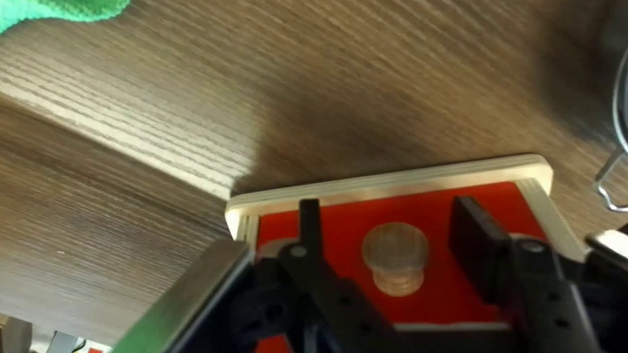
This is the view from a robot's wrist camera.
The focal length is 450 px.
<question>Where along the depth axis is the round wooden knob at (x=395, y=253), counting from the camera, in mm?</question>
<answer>Around 176 millimetres</answer>
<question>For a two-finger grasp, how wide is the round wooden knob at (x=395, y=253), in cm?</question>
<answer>Around 2.5 centimetres</answer>
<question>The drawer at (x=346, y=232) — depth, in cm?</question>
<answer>Around 19.3 centimetres</answer>
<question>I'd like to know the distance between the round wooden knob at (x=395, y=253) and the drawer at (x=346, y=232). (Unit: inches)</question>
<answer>Around 1.0 inches</answer>
